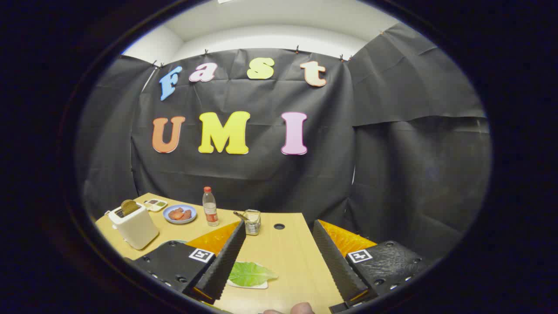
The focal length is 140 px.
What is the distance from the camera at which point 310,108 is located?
851 millimetres

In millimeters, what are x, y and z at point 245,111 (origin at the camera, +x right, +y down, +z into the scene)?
(-247, -358, 842)

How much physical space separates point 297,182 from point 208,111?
83.1cm

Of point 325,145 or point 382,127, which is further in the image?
point 325,145

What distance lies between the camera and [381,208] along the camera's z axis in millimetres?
575

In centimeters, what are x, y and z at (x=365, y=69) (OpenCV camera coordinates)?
(56.0, -69.4, 62.0)

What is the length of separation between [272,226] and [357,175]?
640 mm

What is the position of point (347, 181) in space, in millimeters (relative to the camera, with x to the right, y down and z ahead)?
(444, 176, 888)

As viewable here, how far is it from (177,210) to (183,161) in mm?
415

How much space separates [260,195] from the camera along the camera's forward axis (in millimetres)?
905

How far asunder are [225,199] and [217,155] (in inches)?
13.51

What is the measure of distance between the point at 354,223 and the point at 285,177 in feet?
1.989

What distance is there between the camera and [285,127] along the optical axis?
0.868 metres

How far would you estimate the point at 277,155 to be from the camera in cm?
88.3

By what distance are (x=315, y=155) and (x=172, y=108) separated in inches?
45.95

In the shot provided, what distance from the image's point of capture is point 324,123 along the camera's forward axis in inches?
34.65

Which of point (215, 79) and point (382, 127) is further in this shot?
point (215, 79)

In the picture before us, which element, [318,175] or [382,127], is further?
[318,175]

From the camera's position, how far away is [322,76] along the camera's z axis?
0.833m

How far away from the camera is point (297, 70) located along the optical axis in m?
0.828

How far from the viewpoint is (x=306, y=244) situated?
0.482 m
